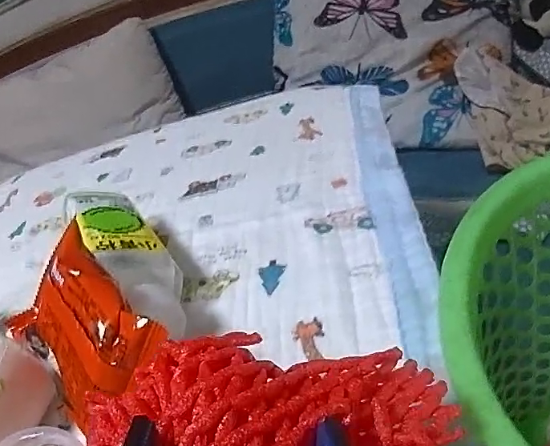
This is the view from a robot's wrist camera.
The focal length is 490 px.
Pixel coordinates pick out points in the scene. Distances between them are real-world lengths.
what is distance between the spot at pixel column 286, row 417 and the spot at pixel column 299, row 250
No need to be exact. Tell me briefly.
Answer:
Around 24 cm.
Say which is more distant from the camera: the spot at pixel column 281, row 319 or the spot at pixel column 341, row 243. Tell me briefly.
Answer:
The spot at pixel column 341, row 243.
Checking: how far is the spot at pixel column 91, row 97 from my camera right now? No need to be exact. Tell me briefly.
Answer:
Close to 125 cm.
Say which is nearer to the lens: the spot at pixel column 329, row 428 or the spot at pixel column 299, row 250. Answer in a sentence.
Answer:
It looks like the spot at pixel column 329, row 428 is nearer.
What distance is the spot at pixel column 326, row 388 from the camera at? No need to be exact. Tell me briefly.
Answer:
Close to 12 cm.
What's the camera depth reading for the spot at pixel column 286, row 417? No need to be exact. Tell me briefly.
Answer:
That's 11 cm.
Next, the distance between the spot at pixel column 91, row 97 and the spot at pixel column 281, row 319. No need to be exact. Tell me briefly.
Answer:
Around 115 cm, point to point.
